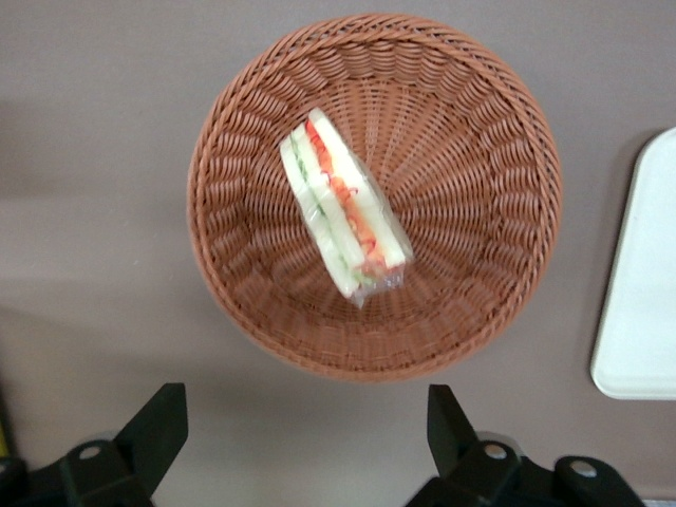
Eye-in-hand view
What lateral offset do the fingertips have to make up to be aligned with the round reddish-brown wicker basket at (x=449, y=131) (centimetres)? Right by 10.3 cm
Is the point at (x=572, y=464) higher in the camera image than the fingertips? No
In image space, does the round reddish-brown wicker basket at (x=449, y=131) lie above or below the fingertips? Above
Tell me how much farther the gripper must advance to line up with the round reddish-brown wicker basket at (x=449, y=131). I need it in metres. 0.196 m
